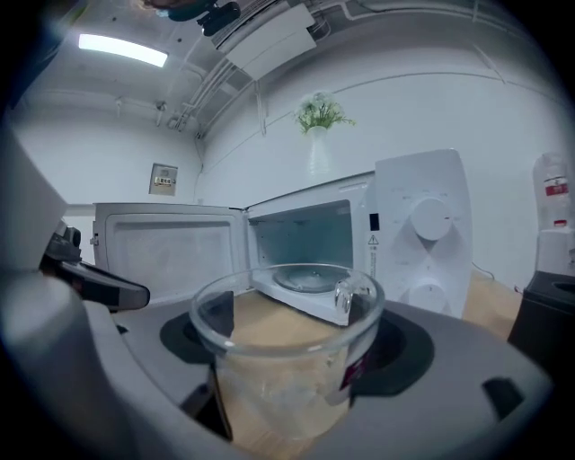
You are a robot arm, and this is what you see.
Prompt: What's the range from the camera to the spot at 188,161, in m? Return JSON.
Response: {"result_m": 2.159}

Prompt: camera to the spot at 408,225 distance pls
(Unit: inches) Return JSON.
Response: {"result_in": 4.4}

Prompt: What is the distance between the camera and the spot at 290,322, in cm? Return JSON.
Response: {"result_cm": 24.2}

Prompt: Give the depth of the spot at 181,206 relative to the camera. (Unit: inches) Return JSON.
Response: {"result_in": 9.8}

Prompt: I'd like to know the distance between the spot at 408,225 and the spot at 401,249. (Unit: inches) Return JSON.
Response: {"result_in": 1.0}

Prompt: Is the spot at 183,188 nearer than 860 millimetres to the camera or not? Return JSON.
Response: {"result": false}

